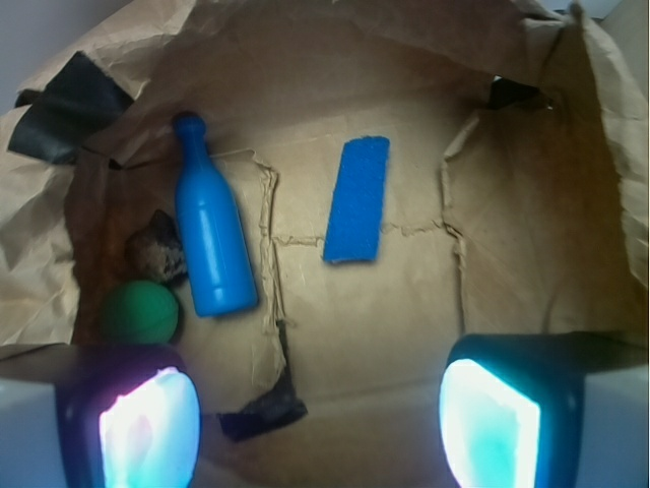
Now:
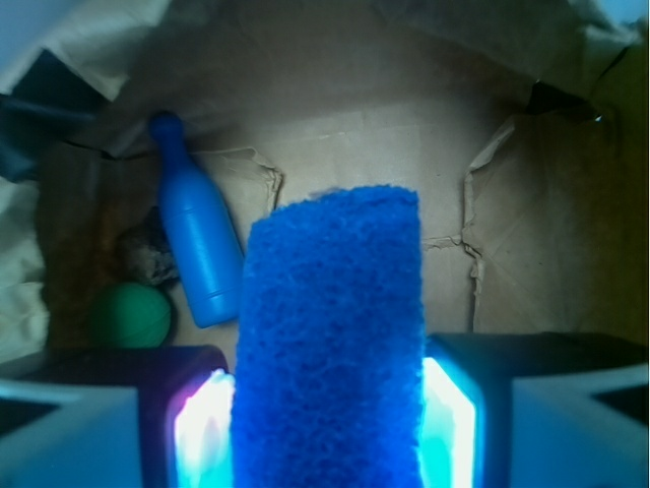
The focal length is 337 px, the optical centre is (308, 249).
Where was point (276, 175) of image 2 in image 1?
[272, 174]
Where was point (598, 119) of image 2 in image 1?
[550, 107]
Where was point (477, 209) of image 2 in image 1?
[454, 195]
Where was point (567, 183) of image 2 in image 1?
[529, 166]
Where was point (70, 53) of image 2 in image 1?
[102, 56]
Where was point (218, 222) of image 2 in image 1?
[223, 217]
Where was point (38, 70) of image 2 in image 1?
[71, 70]
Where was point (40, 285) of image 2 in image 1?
[71, 264]
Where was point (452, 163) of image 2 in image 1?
[428, 156]
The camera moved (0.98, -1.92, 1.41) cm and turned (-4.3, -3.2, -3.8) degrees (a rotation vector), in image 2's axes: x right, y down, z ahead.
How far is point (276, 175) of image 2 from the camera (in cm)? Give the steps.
Match in image 1: (272, 174)
Lens distortion: small
Corrected for the turn = (272, 174) rotated by (4.3, 3.2, 3.8) degrees = (296, 146)
Disparity in y = 146 − 175 = -29 px
Pixels from centre = 146 − 249 = -103 px
Depth = (focal length × move down − pixels from centre × move ahead) ÷ disparity = (337 × (-1.92) − (-103) × 1.41) ÷ (-29) = (-647.04 − (-145.23)) ÷ (-29) = -501.81 ÷ (-29) = 17.3 cm
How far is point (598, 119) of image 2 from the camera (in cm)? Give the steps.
Match in image 1: (550, 107)
Lens distortion: too large to triangulate
Depth by eye ≈ 13.9 cm
